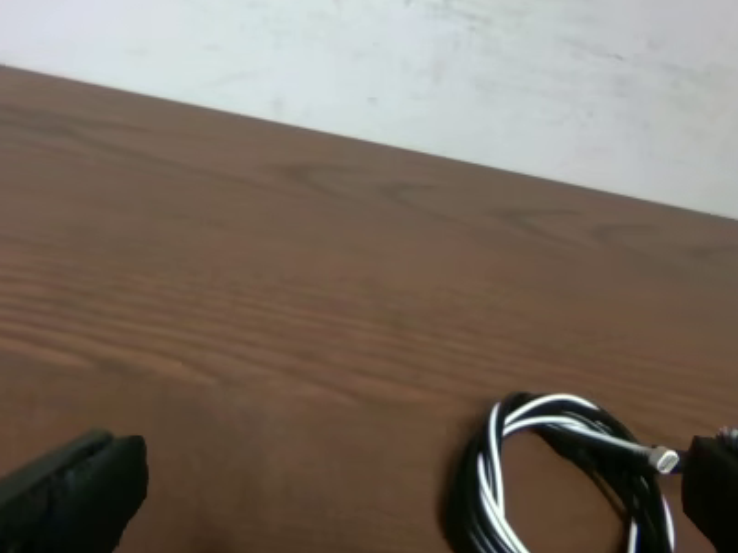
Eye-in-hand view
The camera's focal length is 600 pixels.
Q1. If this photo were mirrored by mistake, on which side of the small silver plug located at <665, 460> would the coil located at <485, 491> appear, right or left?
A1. Right.

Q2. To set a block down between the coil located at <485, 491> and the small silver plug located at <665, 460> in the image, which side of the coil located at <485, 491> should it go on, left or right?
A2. Right.

